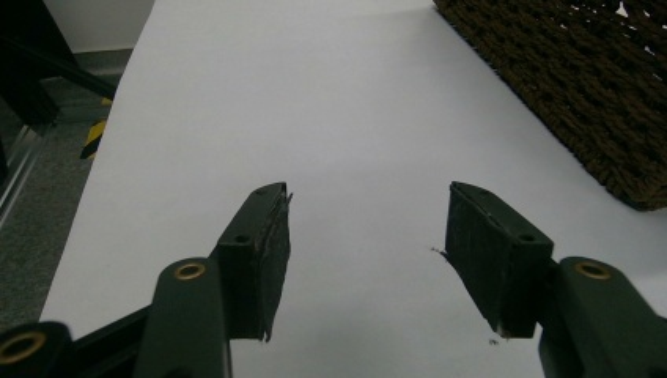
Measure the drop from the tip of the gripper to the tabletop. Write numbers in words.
fifty millimetres
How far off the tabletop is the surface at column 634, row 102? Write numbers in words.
forty-two millimetres
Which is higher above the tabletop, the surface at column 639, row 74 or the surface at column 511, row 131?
the surface at column 639, row 74
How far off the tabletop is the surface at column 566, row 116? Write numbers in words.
sixteen millimetres
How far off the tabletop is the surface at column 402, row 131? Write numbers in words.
zero millimetres
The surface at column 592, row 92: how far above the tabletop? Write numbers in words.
thirty-five millimetres
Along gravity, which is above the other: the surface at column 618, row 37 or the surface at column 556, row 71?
the surface at column 618, row 37
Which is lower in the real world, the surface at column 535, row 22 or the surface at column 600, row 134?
the surface at column 600, row 134
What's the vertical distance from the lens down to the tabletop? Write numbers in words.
one hundred forty-two millimetres
